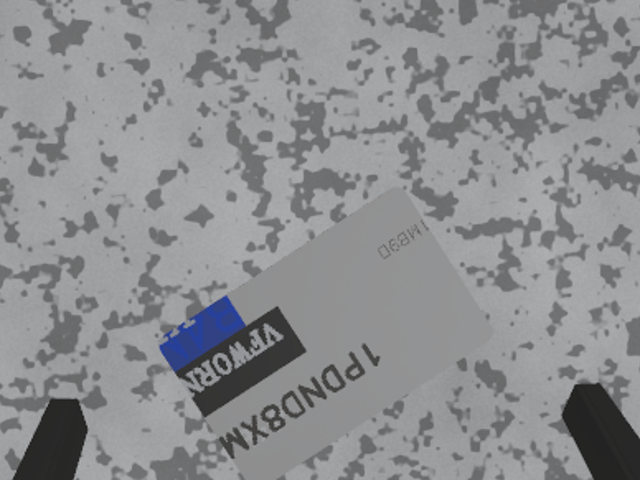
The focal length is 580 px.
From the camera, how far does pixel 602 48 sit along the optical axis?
17.7 centimetres

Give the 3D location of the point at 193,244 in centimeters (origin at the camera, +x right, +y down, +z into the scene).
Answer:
(-3.7, 0.1, 16.7)

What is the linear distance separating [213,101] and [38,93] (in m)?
0.051

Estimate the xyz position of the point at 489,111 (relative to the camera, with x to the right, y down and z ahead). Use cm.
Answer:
(5.0, -3.8, 17.5)

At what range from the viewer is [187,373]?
6.55 inches

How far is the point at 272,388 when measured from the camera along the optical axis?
16.8 centimetres

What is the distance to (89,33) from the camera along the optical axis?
16.5 centimetres

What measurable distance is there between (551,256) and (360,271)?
58 millimetres

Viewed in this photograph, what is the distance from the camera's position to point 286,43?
6.67 inches

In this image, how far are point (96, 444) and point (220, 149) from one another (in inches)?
3.71

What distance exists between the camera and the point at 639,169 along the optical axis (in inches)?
7.02

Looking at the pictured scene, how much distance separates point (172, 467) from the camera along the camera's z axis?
0.547 feet

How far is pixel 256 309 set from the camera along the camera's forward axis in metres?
0.168

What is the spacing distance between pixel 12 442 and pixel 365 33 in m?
0.159
